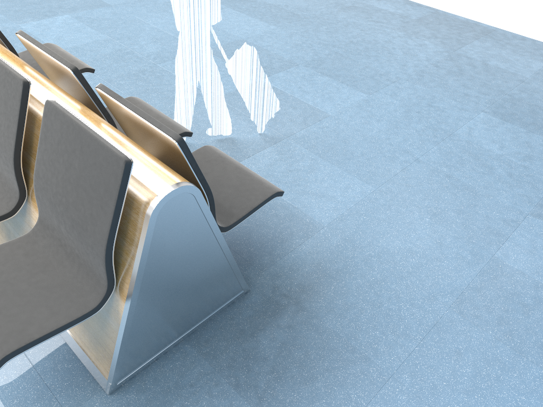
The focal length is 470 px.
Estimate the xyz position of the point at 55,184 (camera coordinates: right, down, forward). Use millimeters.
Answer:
(-746, -65, 1628)

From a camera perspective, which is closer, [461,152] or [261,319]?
[261,319]

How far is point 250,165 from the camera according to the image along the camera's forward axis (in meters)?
2.93

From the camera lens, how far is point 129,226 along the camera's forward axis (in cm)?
151

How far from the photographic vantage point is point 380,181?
2.89 meters

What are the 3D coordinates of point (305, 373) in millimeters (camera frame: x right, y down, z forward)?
(134, 678, 1870)

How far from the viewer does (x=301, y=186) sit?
2.80 m

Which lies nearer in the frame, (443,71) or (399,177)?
(399,177)

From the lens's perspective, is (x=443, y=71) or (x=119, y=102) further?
(x=443, y=71)

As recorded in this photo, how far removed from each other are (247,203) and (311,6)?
4.08 metres

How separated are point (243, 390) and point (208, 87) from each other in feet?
5.96

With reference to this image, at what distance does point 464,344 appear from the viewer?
2029mm

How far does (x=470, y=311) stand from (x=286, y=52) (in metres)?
2.98

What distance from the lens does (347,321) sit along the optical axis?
6.81 ft

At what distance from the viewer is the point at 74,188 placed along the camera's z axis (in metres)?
1.56

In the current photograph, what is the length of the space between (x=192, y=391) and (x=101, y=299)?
1.68ft

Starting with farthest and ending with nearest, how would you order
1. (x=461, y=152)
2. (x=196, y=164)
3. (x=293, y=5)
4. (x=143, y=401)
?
(x=293, y=5) → (x=461, y=152) → (x=143, y=401) → (x=196, y=164)

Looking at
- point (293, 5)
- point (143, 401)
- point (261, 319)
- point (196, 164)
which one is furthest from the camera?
point (293, 5)

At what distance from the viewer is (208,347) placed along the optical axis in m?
1.93

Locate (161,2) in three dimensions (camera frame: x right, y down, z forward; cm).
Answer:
(-120, -220, 514)

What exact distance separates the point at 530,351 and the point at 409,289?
21.9 inches

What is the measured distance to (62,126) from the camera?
5.12ft

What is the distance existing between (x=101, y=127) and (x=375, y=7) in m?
4.70
